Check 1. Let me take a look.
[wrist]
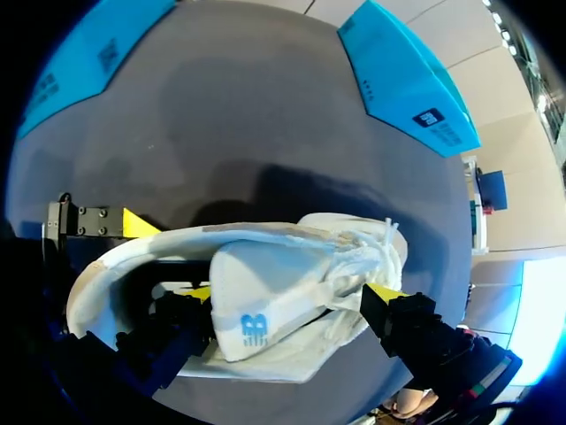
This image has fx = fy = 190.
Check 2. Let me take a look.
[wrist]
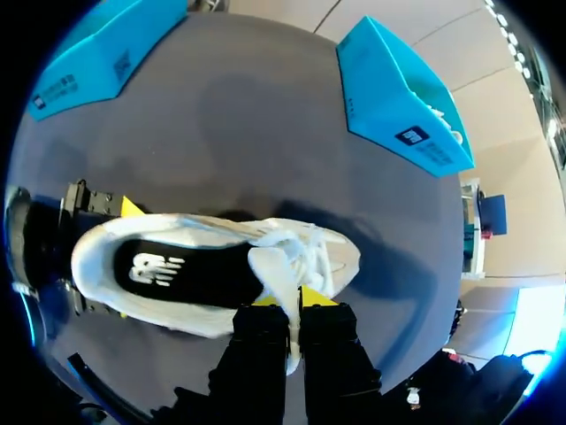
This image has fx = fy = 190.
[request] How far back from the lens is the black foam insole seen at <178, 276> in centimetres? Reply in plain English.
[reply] From the viewpoint of this photo, the black foam insole seen at <178, 276> is 15 centimeters away.
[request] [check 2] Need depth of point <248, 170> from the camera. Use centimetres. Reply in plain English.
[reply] The image puts point <248, 170> at a depth of 22 centimeters.
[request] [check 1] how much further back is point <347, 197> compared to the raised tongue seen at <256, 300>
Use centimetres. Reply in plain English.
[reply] Point <347, 197> sits deeper in the scene than the raised tongue seen at <256, 300>, by 15 centimeters.
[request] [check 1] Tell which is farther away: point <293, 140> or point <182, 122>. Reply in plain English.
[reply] For point <293, 140> versus point <182, 122>, the deeper object is point <293, 140>.
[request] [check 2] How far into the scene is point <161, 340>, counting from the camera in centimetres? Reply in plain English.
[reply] Relative to the camera, point <161, 340> sits at a depth of 15 centimeters.
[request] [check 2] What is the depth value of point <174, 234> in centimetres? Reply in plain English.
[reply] The camera depth at point <174, 234> is 14 centimeters.
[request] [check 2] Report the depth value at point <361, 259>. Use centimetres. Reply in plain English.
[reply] Point <361, 259> sits 28 centimeters from the camera.
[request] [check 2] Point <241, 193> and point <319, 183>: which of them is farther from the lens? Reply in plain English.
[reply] For point <241, 193> versus point <319, 183>, the deeper object is point <319, 183>.
